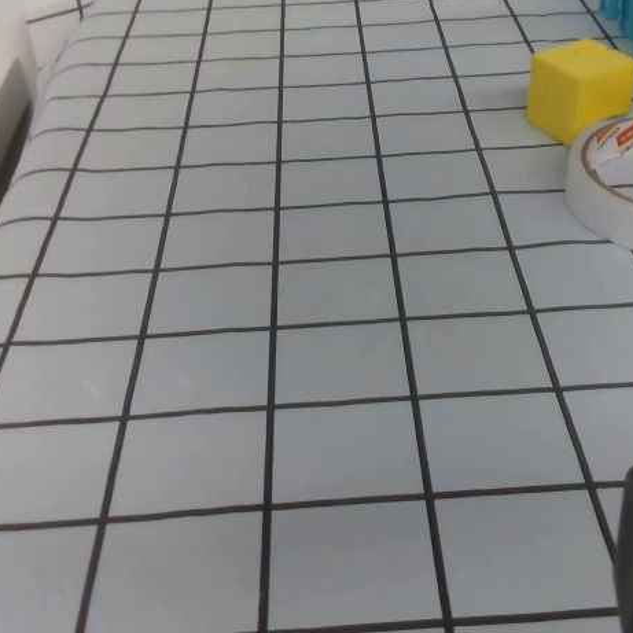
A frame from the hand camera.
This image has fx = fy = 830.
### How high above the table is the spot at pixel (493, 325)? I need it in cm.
about 0.0 centimeters

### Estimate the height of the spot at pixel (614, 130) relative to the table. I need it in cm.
about 1.7 centimeters

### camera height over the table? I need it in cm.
about 20.7 centimeters

